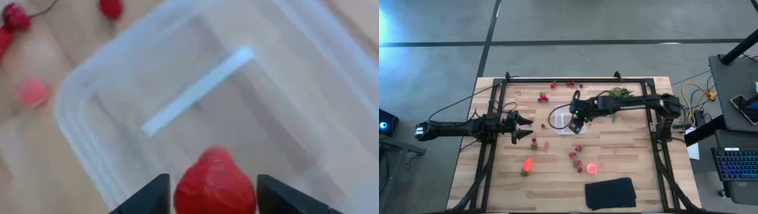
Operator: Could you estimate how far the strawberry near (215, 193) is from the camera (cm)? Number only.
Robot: 8.8
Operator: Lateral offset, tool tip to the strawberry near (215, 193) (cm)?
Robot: left 0.4
